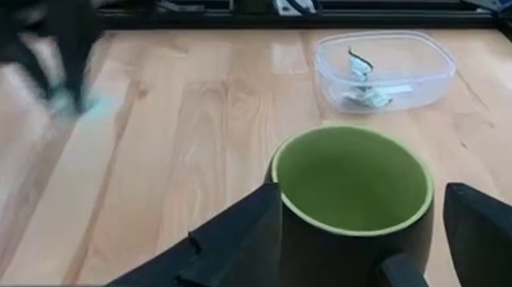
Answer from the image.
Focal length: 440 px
Report the distance the mug lies ahead of the fingertips along the gripper's heading. Roughly is fine.
6in
